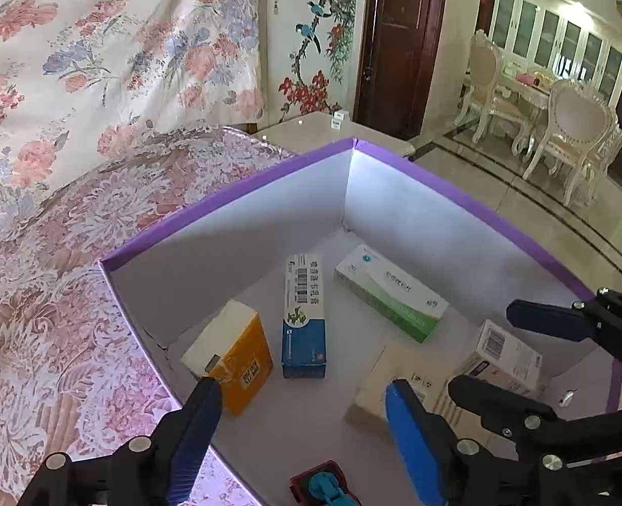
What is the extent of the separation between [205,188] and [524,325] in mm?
400

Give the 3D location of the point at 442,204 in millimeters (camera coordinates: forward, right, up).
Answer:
(244, 109, 44)

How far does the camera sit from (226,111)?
887mm

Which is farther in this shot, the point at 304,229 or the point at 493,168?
the point at 493,168

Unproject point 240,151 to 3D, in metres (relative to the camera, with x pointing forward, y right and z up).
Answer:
(0.491, -0.113, 0.171)

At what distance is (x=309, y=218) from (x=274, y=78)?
94.3 centimetres

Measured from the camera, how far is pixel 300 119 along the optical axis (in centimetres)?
117.3

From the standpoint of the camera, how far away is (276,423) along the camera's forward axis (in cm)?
20.0

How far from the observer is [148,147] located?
522 mm

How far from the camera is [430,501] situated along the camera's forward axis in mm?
57

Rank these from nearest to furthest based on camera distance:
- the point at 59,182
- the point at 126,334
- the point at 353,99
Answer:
the point at 126,334, the point at 59,182, the point at 353,99

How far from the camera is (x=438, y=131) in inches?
97.25

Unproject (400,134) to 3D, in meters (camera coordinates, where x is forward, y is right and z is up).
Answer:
(2.171, 0.668, 0.910)

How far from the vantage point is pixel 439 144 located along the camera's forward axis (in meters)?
2.259

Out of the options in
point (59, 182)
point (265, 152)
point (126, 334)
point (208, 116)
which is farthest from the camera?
point (208, 116)

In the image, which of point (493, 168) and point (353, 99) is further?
point (493, 168)

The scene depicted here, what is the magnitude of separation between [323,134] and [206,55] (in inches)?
19.96

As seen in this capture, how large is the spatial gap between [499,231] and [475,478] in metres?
0.206

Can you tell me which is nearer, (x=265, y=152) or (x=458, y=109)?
(x=265, y=152)

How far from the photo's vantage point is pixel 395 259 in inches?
12.48

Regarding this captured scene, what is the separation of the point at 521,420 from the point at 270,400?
175 millimetres

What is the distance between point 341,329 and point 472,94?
2.989m

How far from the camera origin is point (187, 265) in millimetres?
214
